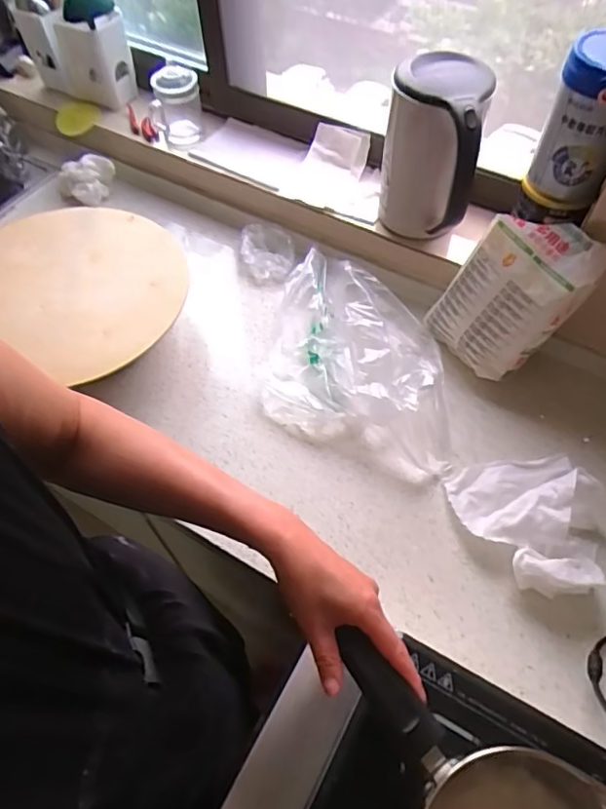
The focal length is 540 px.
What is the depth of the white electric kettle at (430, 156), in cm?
81.1
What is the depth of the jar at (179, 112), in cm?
100.5
